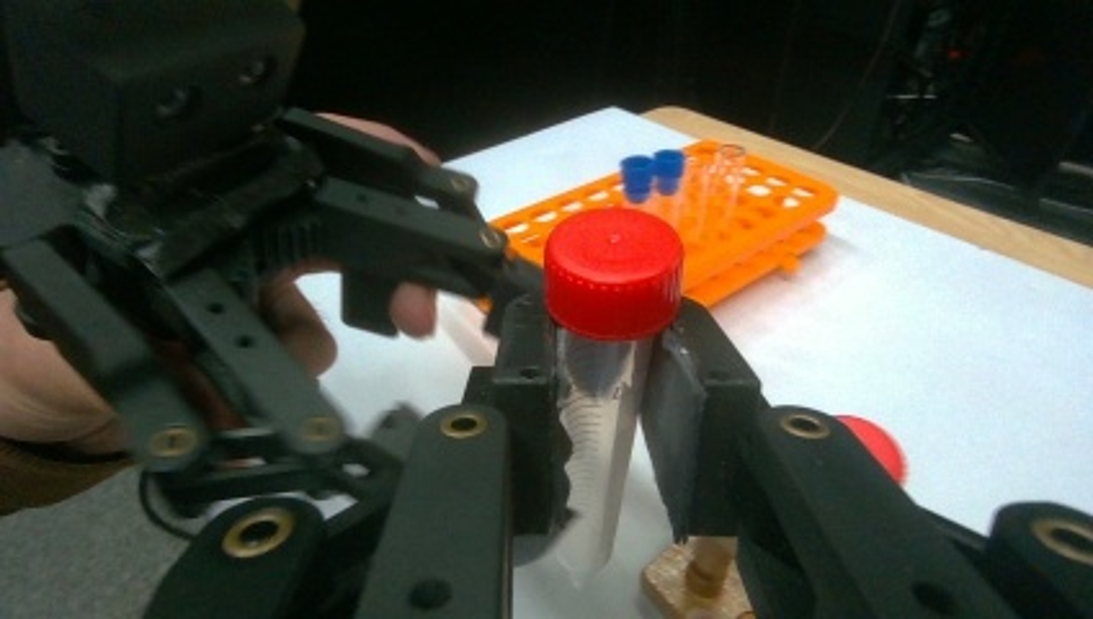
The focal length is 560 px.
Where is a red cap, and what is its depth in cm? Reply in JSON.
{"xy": [612, 261], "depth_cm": 7.0}
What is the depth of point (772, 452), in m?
0.065
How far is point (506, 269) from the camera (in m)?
0.153
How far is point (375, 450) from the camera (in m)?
0.101
